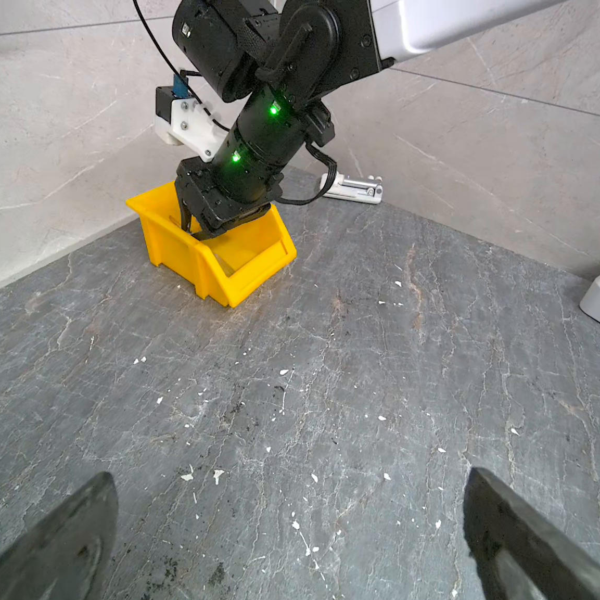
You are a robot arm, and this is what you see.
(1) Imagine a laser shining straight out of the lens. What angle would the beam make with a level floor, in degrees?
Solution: 42
